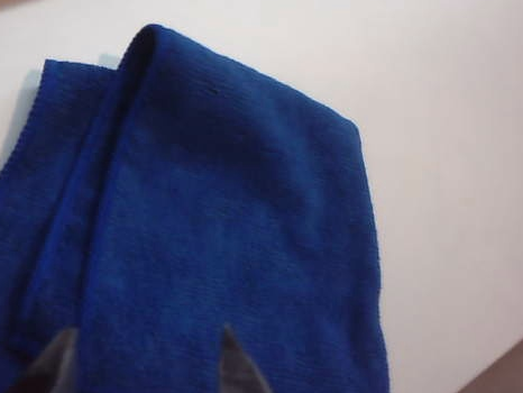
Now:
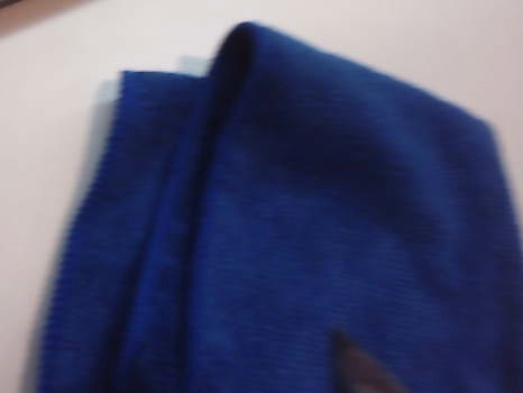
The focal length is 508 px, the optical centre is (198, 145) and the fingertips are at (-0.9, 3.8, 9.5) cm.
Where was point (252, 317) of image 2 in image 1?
[144, 267]
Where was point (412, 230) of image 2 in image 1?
[282, 203]
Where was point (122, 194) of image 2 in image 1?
[40, 163]
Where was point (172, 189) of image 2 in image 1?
[82, 160]
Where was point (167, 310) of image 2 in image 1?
[71, 257]
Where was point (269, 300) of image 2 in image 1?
[160, 254]
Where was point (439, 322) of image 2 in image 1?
[300, 278]
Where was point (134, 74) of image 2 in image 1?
[57, 63]
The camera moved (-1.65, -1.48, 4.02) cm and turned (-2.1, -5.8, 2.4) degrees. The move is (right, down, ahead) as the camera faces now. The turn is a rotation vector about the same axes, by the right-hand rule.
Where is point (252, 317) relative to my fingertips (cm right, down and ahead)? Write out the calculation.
Same point in image 1: (144, 267)
Lens distortion: small
With the camera's turn undone = (144, 267) rotated by (2.1, 5.8, -2.4) degrees = (201, 248)
Disparity in y = 248 − 317 = -69 px
Pixels from centre = 248 − 145 = 103 px
Depth = (focal length × move down − pixels from centre × move ahead) ÷ disparity = (508 × (-1.48) − 103 × 4.02) ÷ (-69) = (-751.84 − 414.06) ÷ (-69) = -1165.9 ÷ (-69) = 16.9 cm
Right of the camera = (x − centre x) × depth ÷ focal length = (252 − 198) × 16.9 ÷ 508 = 1.8 cm
Down from the camera = (y − centre y) × depth ÷ focal length = (317 − 145) × 16.9 ÷ 508 = 5.7 cm
From the fingertips = (right, down, depth) − fingertips = (1.8, 5.7, 16.9) − (-0.9, 3.8, 9.5) = (2.7, 1.9, 7.4) cm
Is that point where the fingertips would close? no
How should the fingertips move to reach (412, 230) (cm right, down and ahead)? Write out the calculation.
Same point in image 1: (282, 203)
Lens distortion: small
With the camera's turn undone = (282, 203) rotated by (2.1, 5.8, -2.4) degrees = (338, 181)
Disparity in x = 338 − 412 = -74 px
Pixels from centre = 338 − 198 = 140 px
Depth = (focal length × move right − pixels from centre × move ahead) ÷ disparity = (508 × (-1.65) − 140 × 4.02) ÷ (-74) = (-838.2 − 562.8) ÷ (-74) = -1401 ÷ (-74) = 18.9 cm
Right of the camera = (x − centre x) × depth ÷ focal length = (412 − 198) × 18.9 ÷ 508 = 8.0 cm
Down from the camera = (y − centre y) × depth ÷ focal length = (230 − 145) × 18.9 ÷ 508 = 3.2 cm
From the fingertips = (right, down, depth) − fingertips = (8.0, 3.2, 18.9) − (-0.9, 3.8, 9.5) = (8.9, -0.6, 9.4) cm
Is that point where the fingertips would close? no
